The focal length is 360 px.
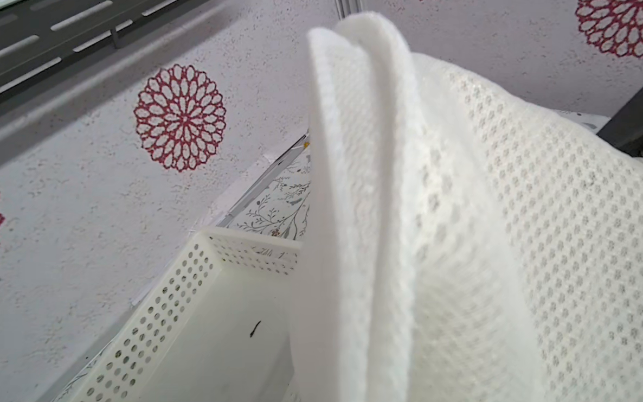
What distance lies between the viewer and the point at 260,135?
0.746 meters

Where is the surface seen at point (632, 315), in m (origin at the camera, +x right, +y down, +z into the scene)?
(0.088, 0.030, 0.097)

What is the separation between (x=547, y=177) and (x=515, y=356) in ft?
0.156

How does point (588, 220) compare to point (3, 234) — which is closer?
point (588, 220)

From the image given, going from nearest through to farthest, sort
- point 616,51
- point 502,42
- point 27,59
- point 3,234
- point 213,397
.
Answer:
point 27,59 → point 213,397 → point 3,234 → point 616,51 → point 502,42

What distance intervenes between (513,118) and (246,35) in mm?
650

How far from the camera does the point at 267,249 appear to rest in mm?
517

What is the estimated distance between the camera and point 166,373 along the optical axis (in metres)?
0.495

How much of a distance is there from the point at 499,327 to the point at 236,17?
26.58 inches

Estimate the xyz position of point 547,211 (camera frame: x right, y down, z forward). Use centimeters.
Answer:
(6.3, 0.3, 9.7)

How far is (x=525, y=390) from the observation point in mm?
84

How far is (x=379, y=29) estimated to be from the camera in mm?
83

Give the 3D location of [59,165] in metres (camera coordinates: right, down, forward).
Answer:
(-0.358, -0.045, 0.525)

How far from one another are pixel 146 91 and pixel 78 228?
0.216 meters

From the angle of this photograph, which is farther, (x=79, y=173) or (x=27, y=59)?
(x=79, y=173)

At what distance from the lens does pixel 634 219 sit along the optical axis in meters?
0.103

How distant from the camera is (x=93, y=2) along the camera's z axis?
424 millimetres

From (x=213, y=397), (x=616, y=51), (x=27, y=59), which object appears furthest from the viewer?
(x=616, y=51)

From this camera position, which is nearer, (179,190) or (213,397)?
(213,397)

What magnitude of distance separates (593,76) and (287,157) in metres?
0.588

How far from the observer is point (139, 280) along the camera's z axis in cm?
64.7

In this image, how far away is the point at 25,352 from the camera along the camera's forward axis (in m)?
0.554
